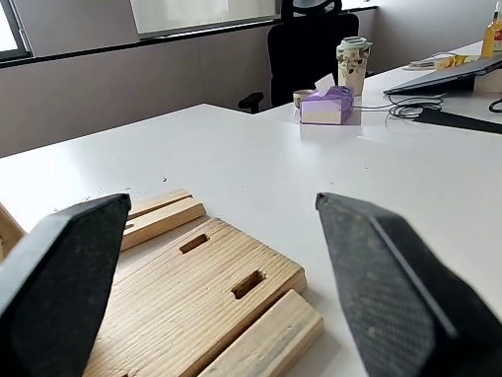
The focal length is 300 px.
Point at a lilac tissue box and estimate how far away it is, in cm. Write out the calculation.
Pixel: (330, 108)
Opposite edges: (301, 104), (352, 106)
Apparent size = √((352 - 301)² + (106 - 104)²) = 51 px
Actual size ≈ 12.2 cm
Distance = focal length × actual size / apparent size = 300 × 12.2 / 51 = 71.8 cm
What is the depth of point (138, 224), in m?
0.374
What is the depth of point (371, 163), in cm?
49.5
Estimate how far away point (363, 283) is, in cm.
7.5
